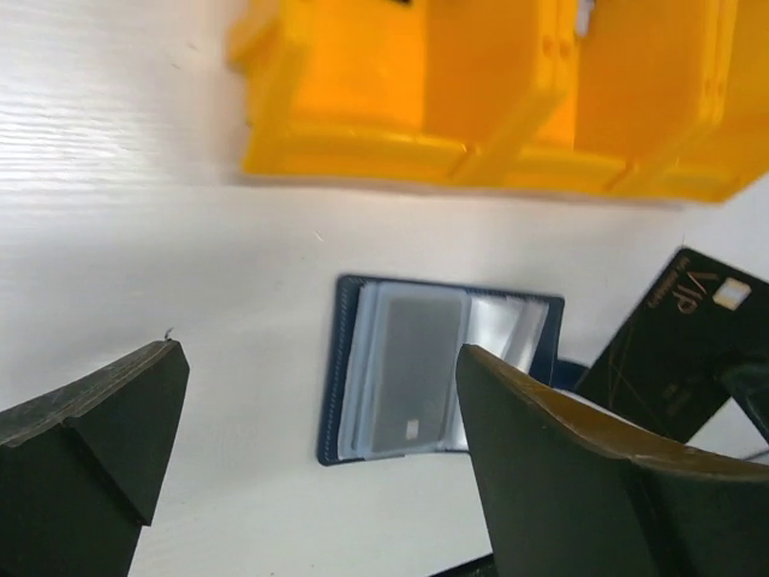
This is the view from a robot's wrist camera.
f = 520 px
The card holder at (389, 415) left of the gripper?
no
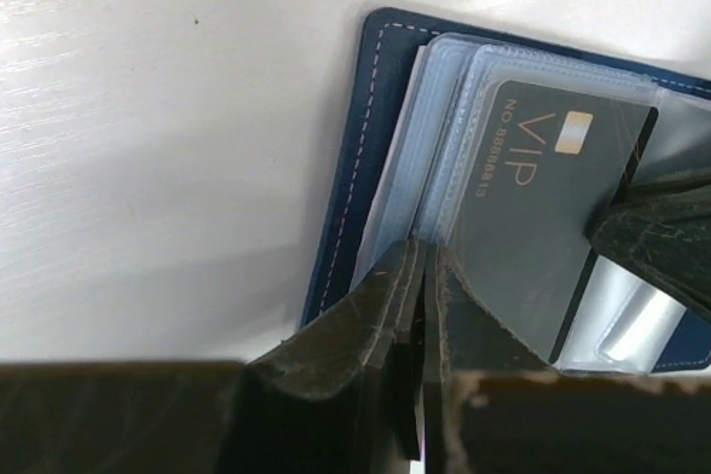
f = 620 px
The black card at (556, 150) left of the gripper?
no
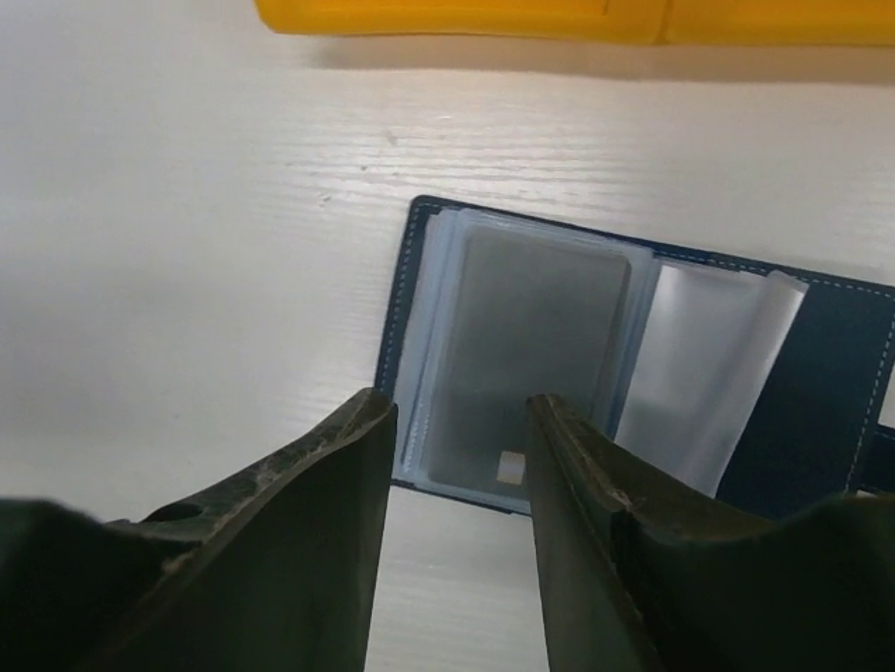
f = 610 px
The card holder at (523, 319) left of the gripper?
no
